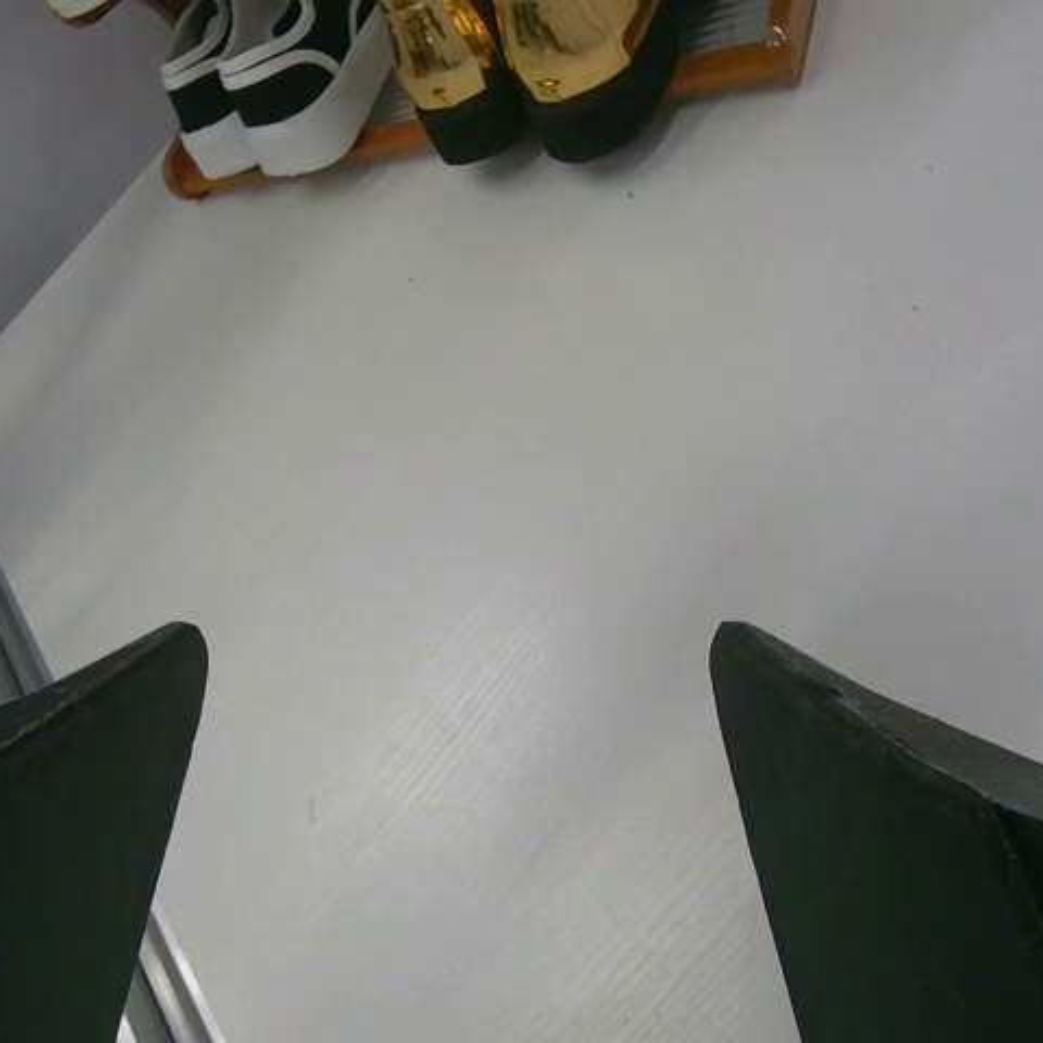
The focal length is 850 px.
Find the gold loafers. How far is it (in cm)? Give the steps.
Position in the image: (524, 55)
Opposite edges: (520, 81), (670, 81)
Size in the image = 670 - 520 = 150 px
Real size ≈ 8.2 cm
Depth = focal length · real size / size in the image = 850 · 8.2 / 150 = 46.5 cm
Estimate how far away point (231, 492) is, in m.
0.536
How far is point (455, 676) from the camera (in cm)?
40.3
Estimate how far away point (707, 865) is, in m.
0.318
